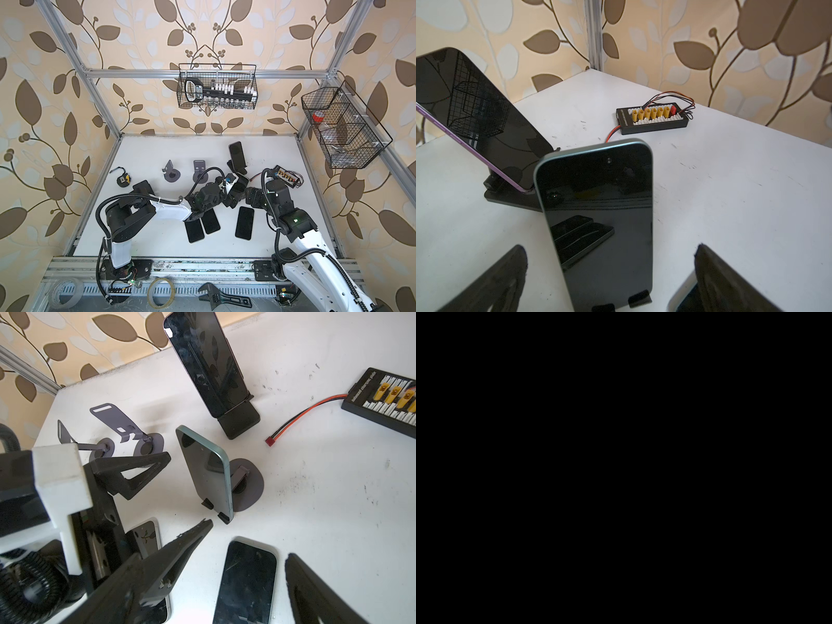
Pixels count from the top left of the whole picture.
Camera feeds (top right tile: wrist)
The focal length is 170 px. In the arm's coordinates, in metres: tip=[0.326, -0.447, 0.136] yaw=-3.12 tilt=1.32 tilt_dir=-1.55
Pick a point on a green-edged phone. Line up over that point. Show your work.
Green-edged phone: at (597, 215)
Spot straight below the gripper: (610, 298)
Error right in the image ≈ -0.008 m
Error up in the image ≈ 0.024 m
Image right, in the arm's axes = (cos(yaw), sin(yaw)) = (cos(-3.12), sin(-3.12)) = (-1.000, -0.022)
Image up, in the arm's axes = (-sin(yaw), cos(yaw)) = (0.022, -1.000)
Move = error right * image right + error up * image up = -0.008 * (-1.000, -0.022) + 0.024 * (0.022, -1.000) = (0.009, -0.024) m
New position = tip + move = (0.326, -0.447) + (0.009, -0.024) = (0.335, -0.471) m
Distance to move = sqrt(0.009^2 + (-0.024)^2) = 0.026 m
Already lined up (within 0.02 m)? 0.026 >= 0.02, so no
